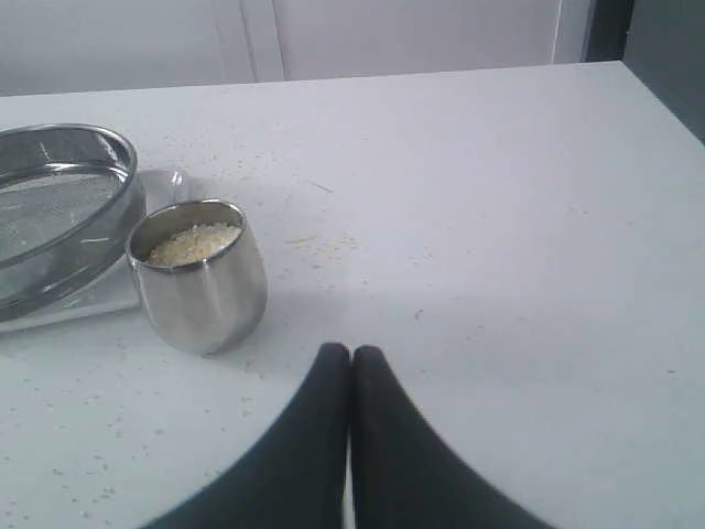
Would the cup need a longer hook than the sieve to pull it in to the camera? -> No
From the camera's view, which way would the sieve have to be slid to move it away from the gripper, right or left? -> Left
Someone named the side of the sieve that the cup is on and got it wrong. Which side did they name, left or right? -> Left
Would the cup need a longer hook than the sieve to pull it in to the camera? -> No
